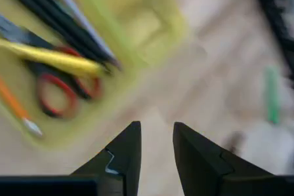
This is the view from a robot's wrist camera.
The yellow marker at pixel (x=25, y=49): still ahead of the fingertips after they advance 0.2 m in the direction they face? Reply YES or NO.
NO
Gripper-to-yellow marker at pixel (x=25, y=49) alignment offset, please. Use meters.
0.119 m to the left, 0.027 m up
